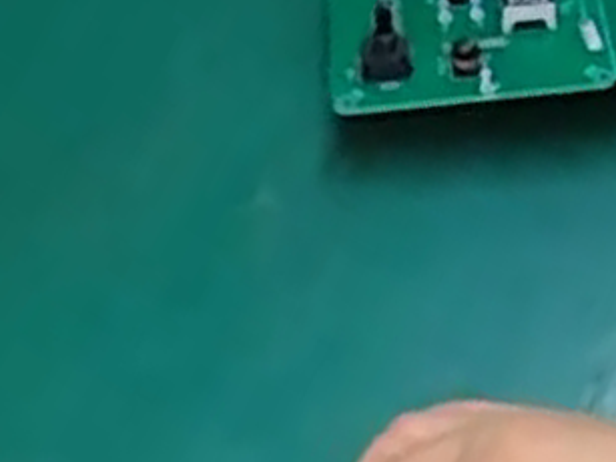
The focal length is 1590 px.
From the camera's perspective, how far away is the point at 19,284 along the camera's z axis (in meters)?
0.570

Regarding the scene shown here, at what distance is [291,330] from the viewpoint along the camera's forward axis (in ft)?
1.807

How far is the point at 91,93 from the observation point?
616mm

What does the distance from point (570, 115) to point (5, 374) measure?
212 millimetres

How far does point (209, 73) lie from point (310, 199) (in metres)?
0.071

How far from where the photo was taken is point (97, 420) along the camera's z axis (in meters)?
0.530

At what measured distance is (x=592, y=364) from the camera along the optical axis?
0.533m

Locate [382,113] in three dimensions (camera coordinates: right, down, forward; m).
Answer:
(0.026, -0.041, 0.563)

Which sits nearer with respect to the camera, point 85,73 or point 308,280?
point 308,280

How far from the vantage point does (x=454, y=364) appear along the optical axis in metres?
0.535

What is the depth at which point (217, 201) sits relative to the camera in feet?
1.904

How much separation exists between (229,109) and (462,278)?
0.376 feet

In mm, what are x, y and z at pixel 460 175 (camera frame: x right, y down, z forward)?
(54, -19, 563)

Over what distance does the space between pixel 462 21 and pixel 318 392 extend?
0.495ft

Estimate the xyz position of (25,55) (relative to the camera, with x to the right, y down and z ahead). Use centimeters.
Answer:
(-11.0, -6.9, 63.2)

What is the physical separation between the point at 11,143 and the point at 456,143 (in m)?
0.168

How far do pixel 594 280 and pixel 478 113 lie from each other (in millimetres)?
72

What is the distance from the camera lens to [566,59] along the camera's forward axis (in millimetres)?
568

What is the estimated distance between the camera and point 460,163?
56.4cm
